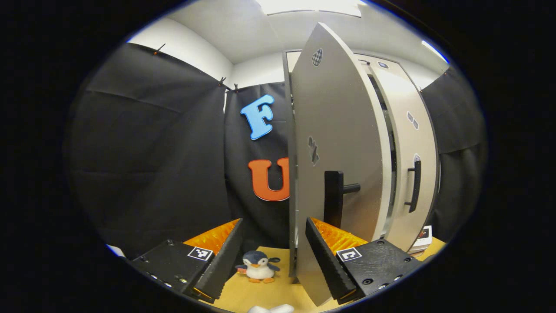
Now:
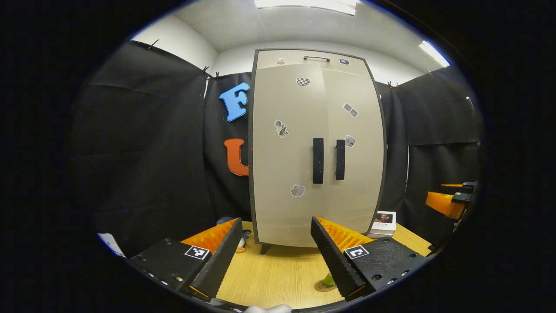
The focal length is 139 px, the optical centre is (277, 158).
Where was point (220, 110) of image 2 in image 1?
[243, 127]
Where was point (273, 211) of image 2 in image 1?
hidden
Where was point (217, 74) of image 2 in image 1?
[236, 86]
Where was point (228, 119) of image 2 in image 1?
[252, 137]
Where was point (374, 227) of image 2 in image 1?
[415, 244]
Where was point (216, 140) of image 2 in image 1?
[240, 161]
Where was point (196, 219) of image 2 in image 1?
hidden
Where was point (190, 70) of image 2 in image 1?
[205, 80]
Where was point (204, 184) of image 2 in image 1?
[226, 210]
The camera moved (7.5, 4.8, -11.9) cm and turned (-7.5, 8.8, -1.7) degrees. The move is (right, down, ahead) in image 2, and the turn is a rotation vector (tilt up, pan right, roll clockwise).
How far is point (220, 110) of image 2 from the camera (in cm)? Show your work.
In image 1: (243, 127)
Lens distortion: too large to triangulate
Depth ≈ 95.1 cm
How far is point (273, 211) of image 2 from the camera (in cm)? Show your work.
In image 1: hidden, so can't triangulate
Depth ≈ 43.4 cm
